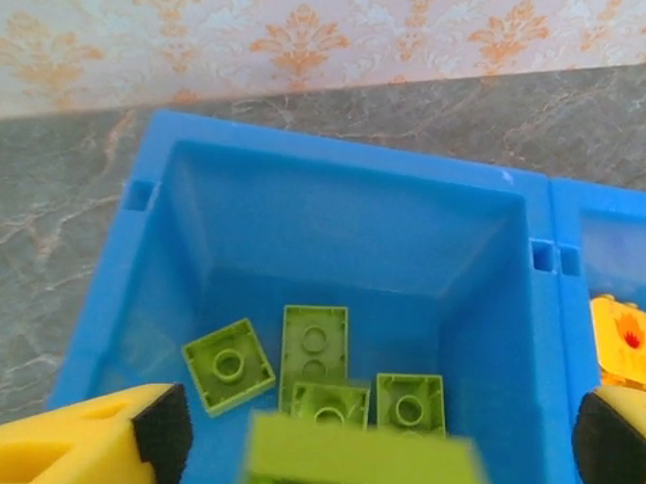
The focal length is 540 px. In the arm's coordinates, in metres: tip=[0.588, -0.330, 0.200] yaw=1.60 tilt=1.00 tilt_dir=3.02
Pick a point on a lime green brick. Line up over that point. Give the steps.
Lime green brick: pixel (322, 401)
Spot straight below the gripper: (301, 480)
Gap right in the picture ≈ 0.005 m
Gap up in the picture ≈ 0.032 m
Picture right, in the arm's axes = (cos(yaw), sin(yaw)) = (cos(1.60), sin(1.60)) = (-0.029, 1.000)
Picture up, in the arm's axes = (-sin(yaw), cos(yaw)) = (-1.000, -0.029)
Move = gap right · picture right + gap up · picture up = 0.005 · (-0.029, 1.000) + 0.032 · (-1.000, -0.029) = (-0.032, 0.004) m
Target = tip + move = (0.588, -0.330) + (-0.032, 0.004) = (0.556, -0.326) m
Distance to move = √((-0.032)² + 0.004²) = 0.032 m
Lined up already (within 0.02 m)? 0.032 ≥ 0.02, so no
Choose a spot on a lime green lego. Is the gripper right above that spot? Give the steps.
Lime green lego: pixel (228, 364)
Spot straight below the gripper: (301, 480)
Gap right in the picture ≈ -0.038 m
Gap up in the picture ≈ 0.047 m
Picture right, in the arm's axes = (cos(yaw), sin(yaw)) = (cos(1.60), sin(1.60)) = (-0.029, 1.000)
Picture up, in the arm's axes = (-sin(yaw), cos(yaw)) = (-1.000, -0.029)
Move = gap right · picture right + gap up · picture up = -0.038 · (-0.029, 1.000) + 0.047 · (-1.000, -0.029) = (-0.046, -0.039) m
Target = tip + move = (0.588, -0.330) + (-0.046, -0.039) = (0.542, -0.369) m
Distance to move = √((-0.046)² + (-0.039)²) = 0.060 m
Lined up (within 0.02 m)? 0.060 ≥ 0.02, so no
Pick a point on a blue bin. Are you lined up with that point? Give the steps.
Blue bin: pixel (243, 221)
Spot straight below the gripper: (301, 480)
Gap right in the picture ≈ -0.037 m
Gap up in the picture ≈ 0.098 m
Picture right, in the arm's axes = (cos(yaw), sin(yaw)) = (cos(1.60), sin(1.60)) = (-0.029, 1.000)
Picture up, in the arm's axes = (-sin(yaw), cos(yaw)) = (-1.000, -0.029)
Move = gap right · picture right + gap up · picture up = -0.037 · (-0.029, 1.000) + 0.098 · (-1.000, -0.029) = (-0.097, -0.040) m
Target = tip + move = (0.588, -0.330) + (-0.097, -0.040) = (0.491, -0.370) m
Distance to move = √((-0.097)² + (-0.040)²) = 0.105 m
Lined up (within 0.02 m)? 0.105 ≥ 0.02, so no
